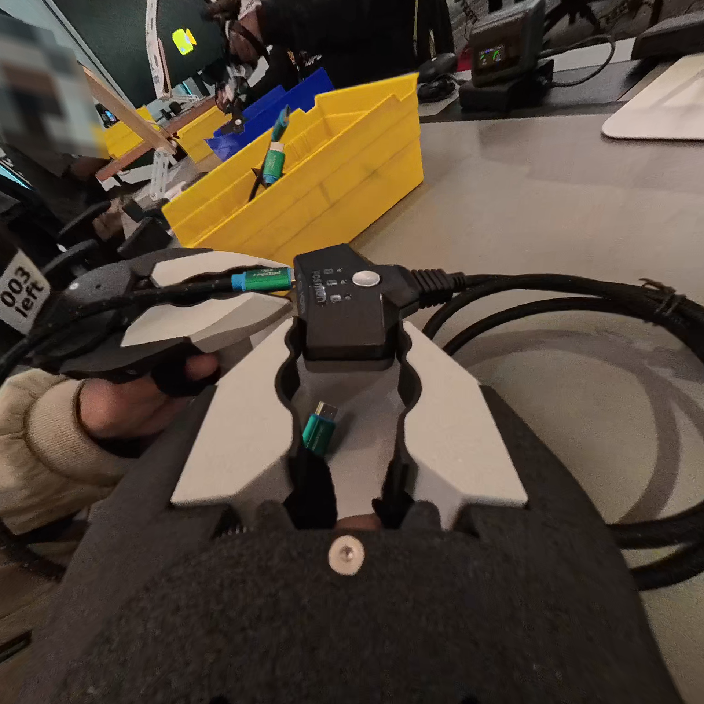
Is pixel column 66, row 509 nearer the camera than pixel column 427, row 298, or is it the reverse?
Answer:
Pixel column 427, row 298.
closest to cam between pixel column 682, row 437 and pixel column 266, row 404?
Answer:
Pixel column 266, row 404.
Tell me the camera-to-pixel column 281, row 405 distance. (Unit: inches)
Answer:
~3.3 inches.
